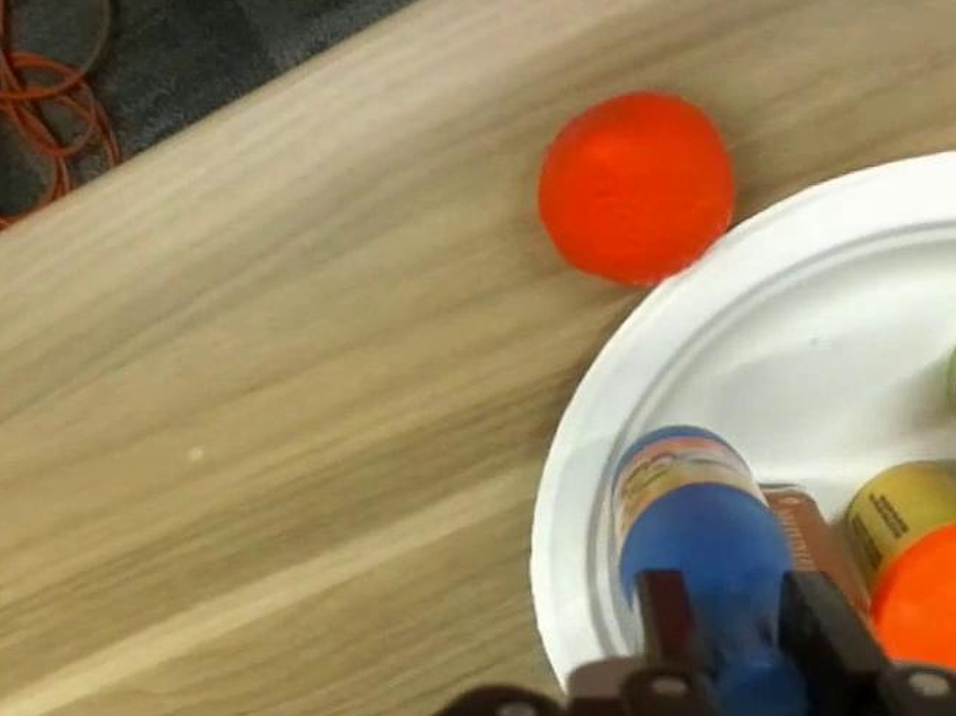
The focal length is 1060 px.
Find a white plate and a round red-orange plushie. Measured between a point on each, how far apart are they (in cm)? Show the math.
White plate: at (782, 347), depth ≈ 29.1 cm
Round red-orange plushie: at (634, 168), depth ≈ 23.0 cm
Offset in the image plane ≈ 5.5 cm
Depth offset = 29.1 − 23.0 = 6.1 cm
Distance = √(offset in the image plane² + depth offset²) = √(5.5² + 6.1²) = 8.2 cm
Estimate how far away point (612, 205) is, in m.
0.235
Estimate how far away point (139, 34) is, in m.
1.324
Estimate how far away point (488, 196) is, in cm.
27.6
